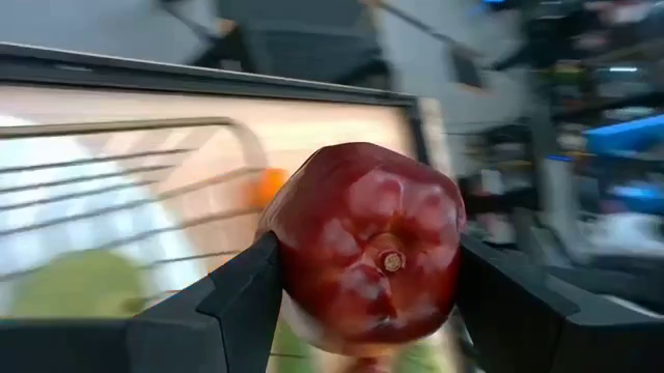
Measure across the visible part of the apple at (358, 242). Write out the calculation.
True size ≈ 6.1 cm
Edges: (340, 353), (375, 145)
Size in the image = √((375 - 340)² + (353 - 145)²) = 211 px
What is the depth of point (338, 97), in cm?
47.3
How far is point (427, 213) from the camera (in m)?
0.09
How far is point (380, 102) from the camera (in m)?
0.56
